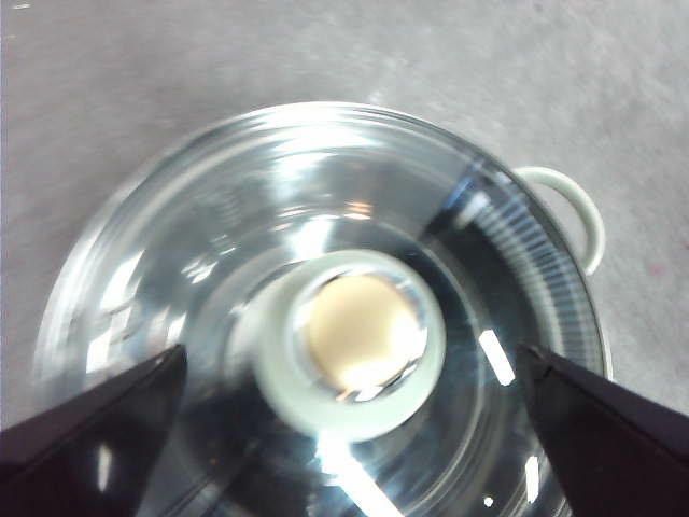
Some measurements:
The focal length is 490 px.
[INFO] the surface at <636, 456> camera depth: 3 inches
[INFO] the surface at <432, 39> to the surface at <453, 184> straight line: 9 inches
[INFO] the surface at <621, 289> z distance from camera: 15 inches
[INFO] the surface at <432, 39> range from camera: 17 inches
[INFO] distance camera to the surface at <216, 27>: 16 inches
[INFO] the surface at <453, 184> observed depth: 11 inches
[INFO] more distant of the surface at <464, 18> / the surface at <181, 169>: the surface at <464, 18>
